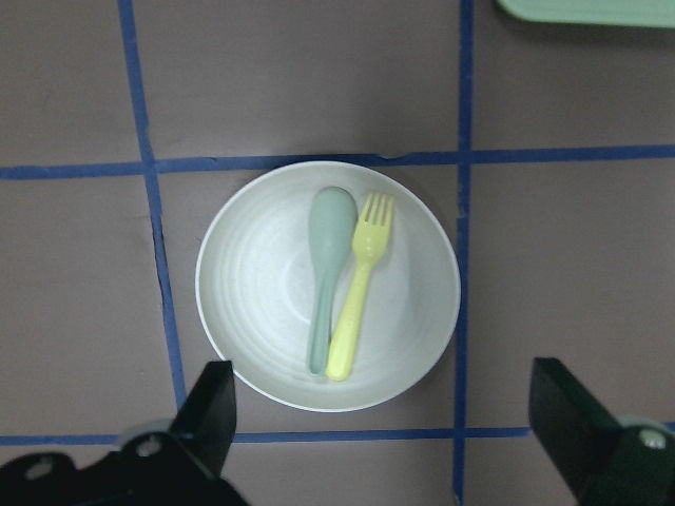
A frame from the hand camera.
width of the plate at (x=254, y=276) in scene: 7.9 inches.
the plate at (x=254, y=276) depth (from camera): 15.5 inches.
